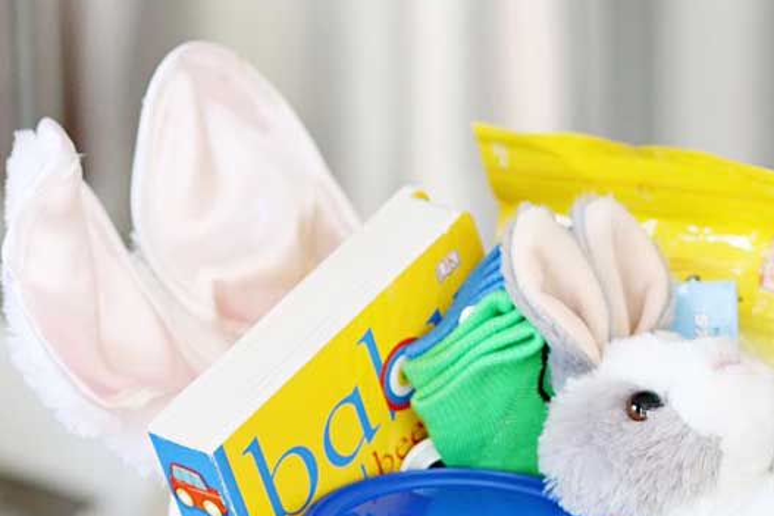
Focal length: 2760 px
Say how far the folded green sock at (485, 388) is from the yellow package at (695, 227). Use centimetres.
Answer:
12.1 cm.
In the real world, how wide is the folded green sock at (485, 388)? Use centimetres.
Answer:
6.1 cm.
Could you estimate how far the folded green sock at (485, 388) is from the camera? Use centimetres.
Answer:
98.5 cm.
